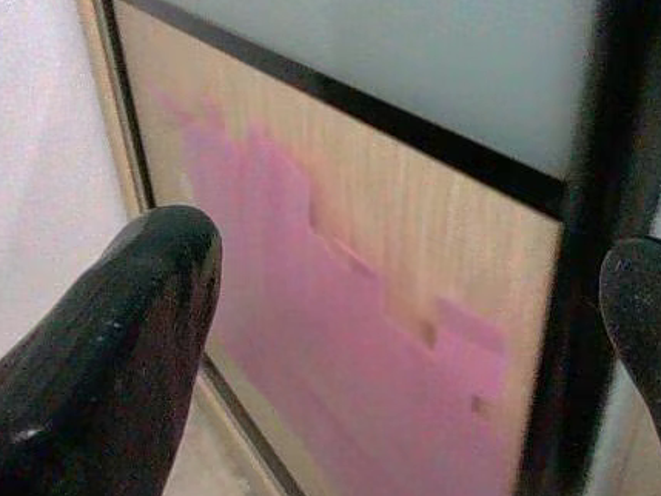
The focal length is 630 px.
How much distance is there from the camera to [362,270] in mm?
453

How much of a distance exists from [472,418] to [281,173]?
0.250 m

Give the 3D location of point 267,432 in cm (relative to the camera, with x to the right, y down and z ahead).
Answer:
(-8.5, 25.0, 88.2)

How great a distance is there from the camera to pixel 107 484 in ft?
0.215

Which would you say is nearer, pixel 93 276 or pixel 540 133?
pixel 93 276

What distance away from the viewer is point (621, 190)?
24.7cm

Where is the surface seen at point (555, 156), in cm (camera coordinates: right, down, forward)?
(10.0, -4.1, 27.2)

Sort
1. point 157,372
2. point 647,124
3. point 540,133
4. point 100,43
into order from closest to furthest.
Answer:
point 157,372, point 647,124, point 540,133, point 100,43

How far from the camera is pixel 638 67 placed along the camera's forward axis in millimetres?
222

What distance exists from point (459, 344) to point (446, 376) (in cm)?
3.6

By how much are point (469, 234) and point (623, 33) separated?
14.0 cm

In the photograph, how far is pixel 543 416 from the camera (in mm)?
336

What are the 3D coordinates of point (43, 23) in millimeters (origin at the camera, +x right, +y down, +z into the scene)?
(-370, -291, 823)

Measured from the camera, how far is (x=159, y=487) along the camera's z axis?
0.080 m

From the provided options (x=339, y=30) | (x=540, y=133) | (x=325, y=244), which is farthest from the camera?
(x=325, y=244)

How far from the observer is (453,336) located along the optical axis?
1.248 ft

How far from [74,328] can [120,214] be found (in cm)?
96.4

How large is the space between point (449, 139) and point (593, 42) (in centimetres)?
10.6

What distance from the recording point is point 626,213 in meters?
0.250

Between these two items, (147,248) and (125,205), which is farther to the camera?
(125,205)

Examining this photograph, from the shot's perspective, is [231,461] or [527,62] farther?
[231,461]

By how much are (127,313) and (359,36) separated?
1.107ft

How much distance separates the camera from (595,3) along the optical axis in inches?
8.95
